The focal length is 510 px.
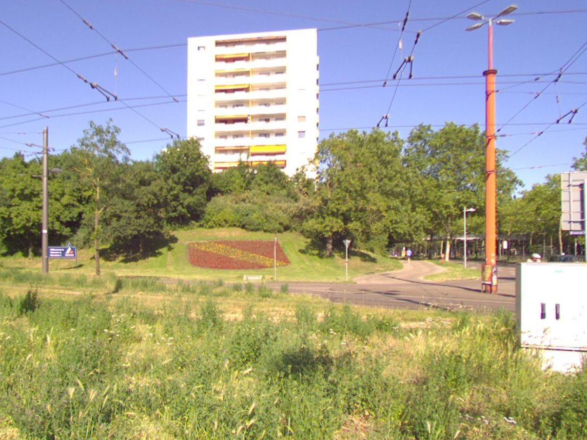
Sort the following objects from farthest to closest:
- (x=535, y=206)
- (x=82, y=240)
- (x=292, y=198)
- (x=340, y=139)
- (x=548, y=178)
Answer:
1. (x=535, y=206)
2. (x=548, y=178)
3. (x=292, y=198)
4. (x=340, y=139)
5. (x=82, y=240)

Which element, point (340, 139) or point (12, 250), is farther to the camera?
point (12, 250)

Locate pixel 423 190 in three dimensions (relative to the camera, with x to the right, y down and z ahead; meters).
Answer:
(17.60, -3.90, 74.55)

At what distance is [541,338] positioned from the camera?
704 centimetres

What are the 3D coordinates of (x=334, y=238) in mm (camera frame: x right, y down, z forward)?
(4062, 1857, 53280)

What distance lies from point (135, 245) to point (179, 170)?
28.4 ft

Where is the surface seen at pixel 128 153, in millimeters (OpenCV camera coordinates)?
(-8058, -3211, 24300)

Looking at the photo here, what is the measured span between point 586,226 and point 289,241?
1034 inches

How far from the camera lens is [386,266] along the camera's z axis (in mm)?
52188

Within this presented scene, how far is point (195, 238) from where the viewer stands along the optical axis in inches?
2018

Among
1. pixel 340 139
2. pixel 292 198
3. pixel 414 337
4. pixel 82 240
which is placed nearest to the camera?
pixel 414 337

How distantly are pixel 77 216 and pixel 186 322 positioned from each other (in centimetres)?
4787

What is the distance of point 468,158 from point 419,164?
20.8 ft

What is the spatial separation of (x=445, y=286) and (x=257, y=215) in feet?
88.6

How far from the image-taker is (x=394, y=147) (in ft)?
253

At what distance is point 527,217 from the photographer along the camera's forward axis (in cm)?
8233

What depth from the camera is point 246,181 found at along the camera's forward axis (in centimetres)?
6301

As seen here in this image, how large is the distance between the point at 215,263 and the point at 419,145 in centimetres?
4390

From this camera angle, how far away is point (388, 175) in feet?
246

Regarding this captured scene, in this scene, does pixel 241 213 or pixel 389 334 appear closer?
pixel 389 334

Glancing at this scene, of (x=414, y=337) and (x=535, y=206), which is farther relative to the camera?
(x=535, y=206)

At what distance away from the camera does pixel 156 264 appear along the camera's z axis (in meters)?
44.5

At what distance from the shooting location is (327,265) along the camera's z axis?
46.6 m
